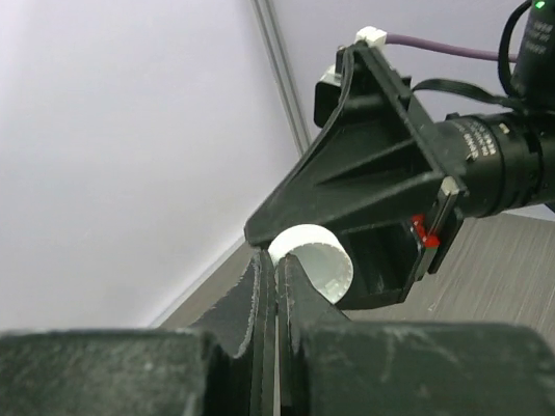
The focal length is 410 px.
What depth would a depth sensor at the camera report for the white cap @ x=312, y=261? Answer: 14.9 centimeters
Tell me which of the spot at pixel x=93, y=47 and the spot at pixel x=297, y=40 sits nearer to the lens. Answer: the spot at pixel x=93, y=47
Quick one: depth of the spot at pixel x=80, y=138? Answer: 62.8 centimeters
